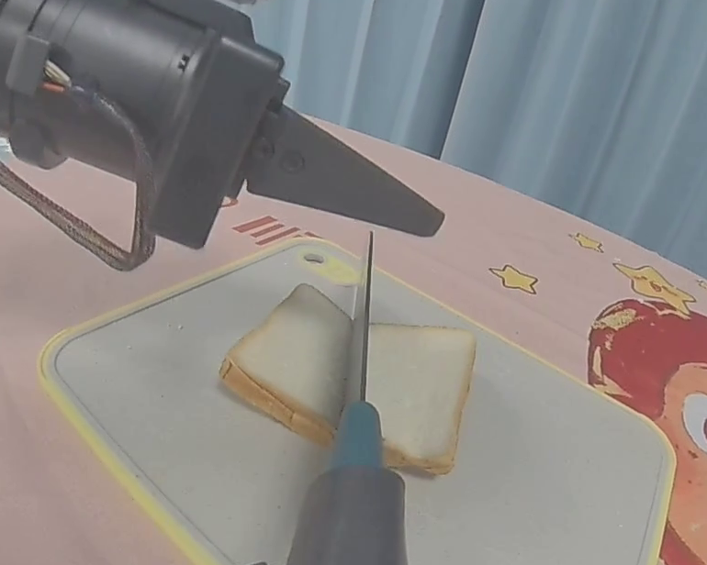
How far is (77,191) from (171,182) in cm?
26.2

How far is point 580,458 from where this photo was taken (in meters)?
0.195

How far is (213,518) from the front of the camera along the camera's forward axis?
0.142 meters

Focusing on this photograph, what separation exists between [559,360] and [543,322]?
3.8 centimetres

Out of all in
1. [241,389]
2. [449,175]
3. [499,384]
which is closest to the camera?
[241,389]

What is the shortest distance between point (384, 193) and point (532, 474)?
0.128 meters

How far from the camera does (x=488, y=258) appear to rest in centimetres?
36.5

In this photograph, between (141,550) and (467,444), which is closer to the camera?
(141,550)

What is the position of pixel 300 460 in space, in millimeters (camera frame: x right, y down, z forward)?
(-20, 66, 169)

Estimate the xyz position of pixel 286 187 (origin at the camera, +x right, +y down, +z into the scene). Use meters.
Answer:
(-0.022, -0.032, 0.159)

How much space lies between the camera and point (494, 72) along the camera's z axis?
3.068ft

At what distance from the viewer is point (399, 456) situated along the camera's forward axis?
168 mm

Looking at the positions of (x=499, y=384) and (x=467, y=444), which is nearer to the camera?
(x=467, y=444)

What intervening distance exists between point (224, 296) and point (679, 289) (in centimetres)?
41.2

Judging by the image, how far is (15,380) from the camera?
0.174 metres

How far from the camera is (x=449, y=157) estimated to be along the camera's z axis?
1033 mm

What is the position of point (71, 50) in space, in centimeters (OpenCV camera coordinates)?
(-8.1, -7.0, 12.1)

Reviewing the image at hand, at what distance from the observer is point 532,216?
0.475 m

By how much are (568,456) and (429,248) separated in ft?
0.642

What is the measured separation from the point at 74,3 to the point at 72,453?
0.151 m

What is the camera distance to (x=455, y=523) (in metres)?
0.157

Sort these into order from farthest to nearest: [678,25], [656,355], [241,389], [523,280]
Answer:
[678,25], [523,280], [656,355], [241,389]

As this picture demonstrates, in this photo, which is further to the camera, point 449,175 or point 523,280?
point 449,175
